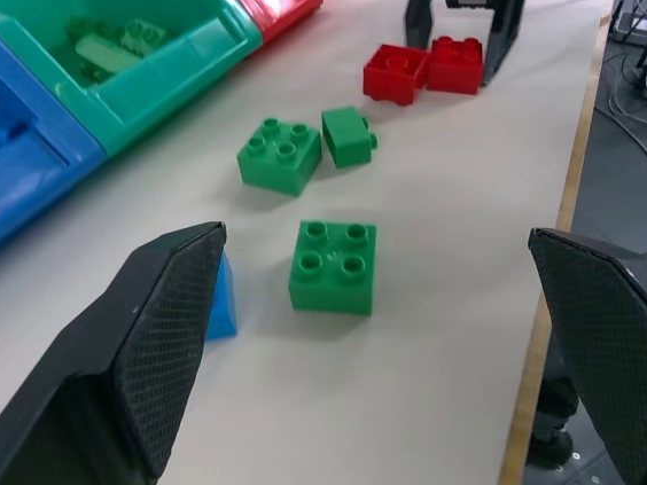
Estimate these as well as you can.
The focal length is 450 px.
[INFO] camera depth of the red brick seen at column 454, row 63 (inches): 10.4
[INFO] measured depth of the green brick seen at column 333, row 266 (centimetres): 17.0
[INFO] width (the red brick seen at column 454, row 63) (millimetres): 31
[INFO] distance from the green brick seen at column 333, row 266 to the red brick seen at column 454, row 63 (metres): 0.158
